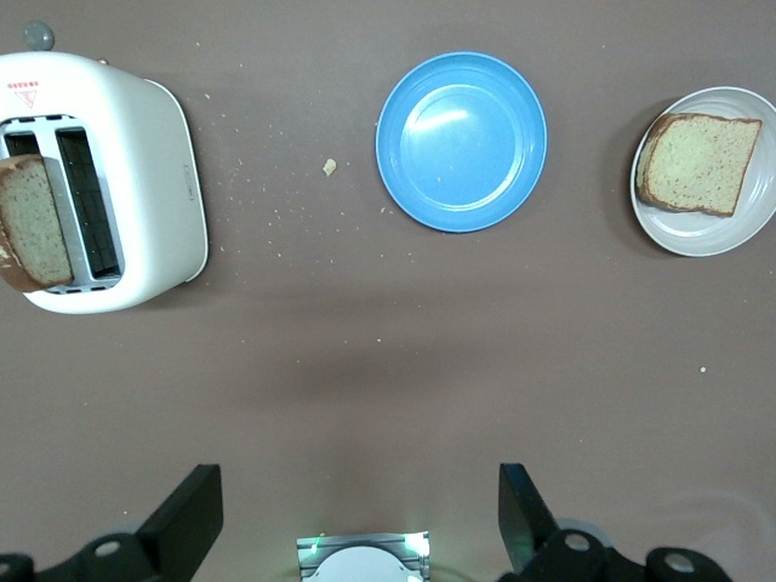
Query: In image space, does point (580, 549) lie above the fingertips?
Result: no
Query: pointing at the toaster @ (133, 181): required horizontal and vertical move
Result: left by 21.5 cm, then up by 14.1 cm
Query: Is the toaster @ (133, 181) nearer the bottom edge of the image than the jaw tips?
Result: no
